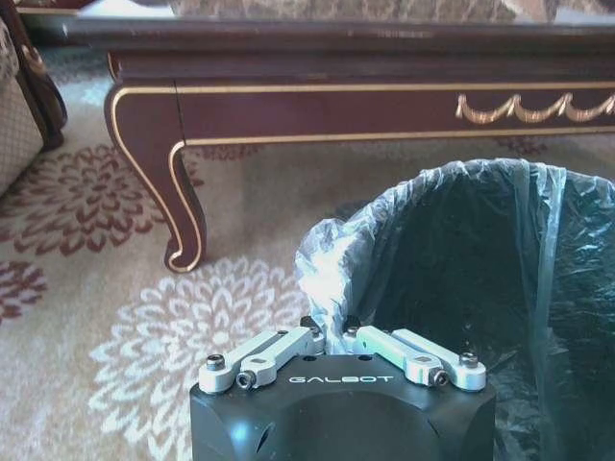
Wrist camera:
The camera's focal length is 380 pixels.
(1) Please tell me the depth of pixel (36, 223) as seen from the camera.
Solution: 977 millimetres
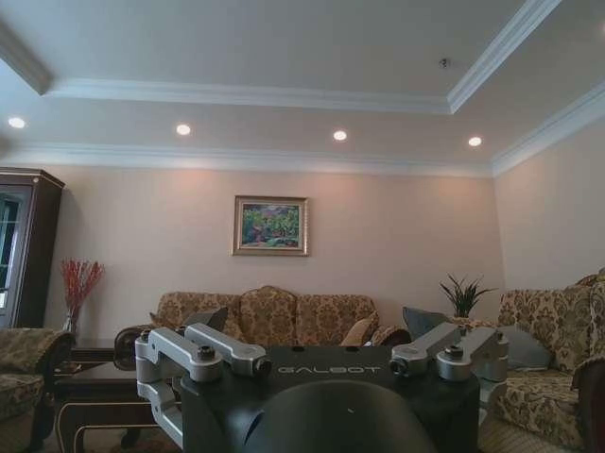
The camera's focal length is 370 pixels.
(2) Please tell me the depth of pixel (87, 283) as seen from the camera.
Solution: 3620 millimetres
